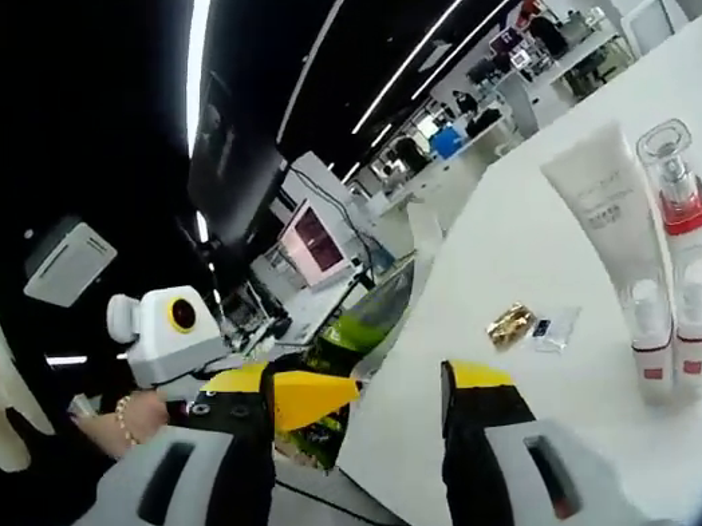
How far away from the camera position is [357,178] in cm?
527.0

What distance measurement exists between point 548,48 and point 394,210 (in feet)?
11.400

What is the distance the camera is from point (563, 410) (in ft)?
0.565

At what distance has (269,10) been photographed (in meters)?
1.665

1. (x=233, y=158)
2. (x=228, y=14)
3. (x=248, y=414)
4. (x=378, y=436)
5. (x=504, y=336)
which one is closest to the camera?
(x=248, y=414)

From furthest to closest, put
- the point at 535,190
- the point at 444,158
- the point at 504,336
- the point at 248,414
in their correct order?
the point at 444,158 > the point at 535,190 > the point at 504,336 > the point at 248,414

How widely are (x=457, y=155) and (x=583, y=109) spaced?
1940 mm

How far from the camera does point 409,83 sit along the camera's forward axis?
4.721 metres

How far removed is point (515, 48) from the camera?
3.113m

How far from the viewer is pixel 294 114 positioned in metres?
3.741

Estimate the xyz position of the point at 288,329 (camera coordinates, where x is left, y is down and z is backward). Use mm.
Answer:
(196, 213, -866)

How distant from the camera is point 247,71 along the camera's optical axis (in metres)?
2.265

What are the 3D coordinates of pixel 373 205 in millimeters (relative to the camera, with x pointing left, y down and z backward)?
(-314, -820, -3977)

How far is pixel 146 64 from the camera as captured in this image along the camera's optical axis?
4.154ft

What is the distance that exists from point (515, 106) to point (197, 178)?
86.96 inches

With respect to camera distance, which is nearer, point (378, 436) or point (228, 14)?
point (378, 436)

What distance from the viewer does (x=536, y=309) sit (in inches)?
11.99

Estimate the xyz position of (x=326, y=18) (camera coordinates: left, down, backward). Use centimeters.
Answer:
(27.8, -254.5, -212.8)

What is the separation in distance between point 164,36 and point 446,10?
4.224 m

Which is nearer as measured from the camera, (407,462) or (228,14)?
(407,462)

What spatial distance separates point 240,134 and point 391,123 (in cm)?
514.5

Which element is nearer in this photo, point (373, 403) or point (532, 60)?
point (373, 403)

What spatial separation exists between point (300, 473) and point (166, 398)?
260 millimetres
